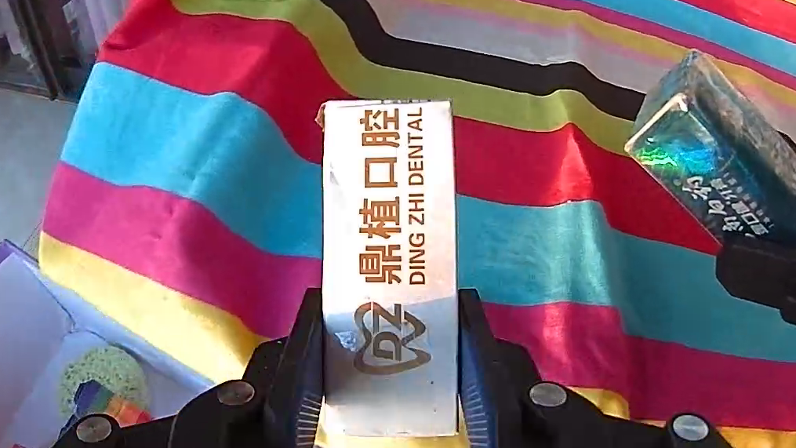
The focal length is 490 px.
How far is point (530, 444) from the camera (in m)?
0.070
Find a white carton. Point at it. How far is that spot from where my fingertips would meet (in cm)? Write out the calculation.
Where the fingertips would meet: at (389, 292), depth ≈ 13.1 cm
White carton: at (389, 193), depth ≈ 11.4 cm
Ahead = object depth - fingertip depth = 11.4 - 13.1 = -1.7 cm
Right of the fingertips ≈ 0.0 cm
Down from the fingertips ≈ -2.8 cm
Straight-line distance = sqrt(ahead^2 + right^2 + down^2) = sqrt((-1.7)^2 + 0.0^2 + (-2.8)^2) = 3.3 cm
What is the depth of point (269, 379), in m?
0.084
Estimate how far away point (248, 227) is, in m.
0.228
